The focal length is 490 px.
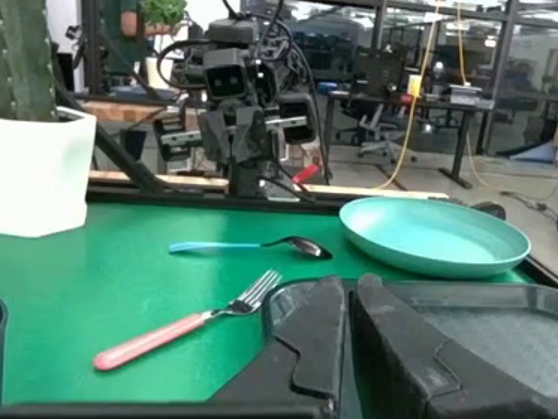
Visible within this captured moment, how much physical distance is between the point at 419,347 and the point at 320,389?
18 mm

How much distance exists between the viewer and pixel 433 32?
4.91 meters

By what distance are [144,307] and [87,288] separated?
0.07 metres

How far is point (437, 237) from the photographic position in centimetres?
69.8

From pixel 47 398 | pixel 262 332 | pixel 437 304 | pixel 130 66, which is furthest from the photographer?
pixel 130 66

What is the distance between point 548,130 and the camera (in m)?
5.30

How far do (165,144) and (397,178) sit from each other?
4160 mm

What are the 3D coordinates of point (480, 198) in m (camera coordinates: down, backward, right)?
(-0.100, -4.174, 1.785)

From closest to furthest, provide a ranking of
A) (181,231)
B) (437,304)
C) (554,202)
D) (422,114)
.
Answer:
1. (437,304)
2. (181,231)
3. (554,202)
4. (422,114)

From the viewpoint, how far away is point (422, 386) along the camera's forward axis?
5.9cm

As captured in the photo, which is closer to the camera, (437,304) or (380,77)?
(437,304)

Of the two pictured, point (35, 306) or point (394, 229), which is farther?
point (394, 229)

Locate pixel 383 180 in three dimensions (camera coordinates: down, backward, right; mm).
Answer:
(-270, -4449, 973)

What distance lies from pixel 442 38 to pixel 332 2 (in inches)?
48.08

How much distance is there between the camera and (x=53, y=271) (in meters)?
0.52

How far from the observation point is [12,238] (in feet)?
1.93

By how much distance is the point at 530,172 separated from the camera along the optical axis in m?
5.21

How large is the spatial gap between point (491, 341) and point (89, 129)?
1.708ft

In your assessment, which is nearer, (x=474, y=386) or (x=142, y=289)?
(x=474, y=386)

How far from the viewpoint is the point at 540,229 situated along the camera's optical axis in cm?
351.2

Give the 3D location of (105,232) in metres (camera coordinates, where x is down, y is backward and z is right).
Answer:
(0.030, -0.629, -0.219)

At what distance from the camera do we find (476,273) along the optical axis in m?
0.56

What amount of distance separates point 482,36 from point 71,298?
215.15 inches
